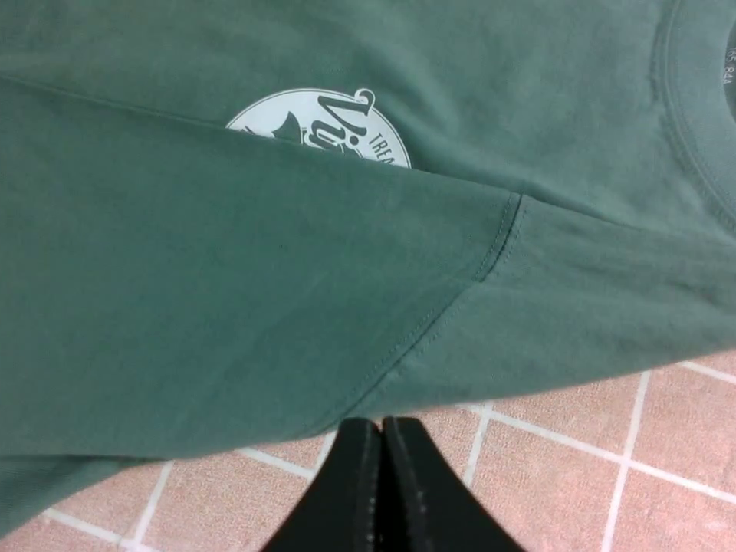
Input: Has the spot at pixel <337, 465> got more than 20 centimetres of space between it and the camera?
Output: no
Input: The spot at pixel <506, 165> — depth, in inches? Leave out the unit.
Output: 11.1
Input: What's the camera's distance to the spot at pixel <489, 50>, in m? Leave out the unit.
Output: 0.298
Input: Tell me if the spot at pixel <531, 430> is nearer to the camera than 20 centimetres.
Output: no
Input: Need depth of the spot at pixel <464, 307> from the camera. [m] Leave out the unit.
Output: 0.258
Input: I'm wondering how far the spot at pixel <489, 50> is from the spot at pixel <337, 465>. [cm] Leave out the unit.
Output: 24.3
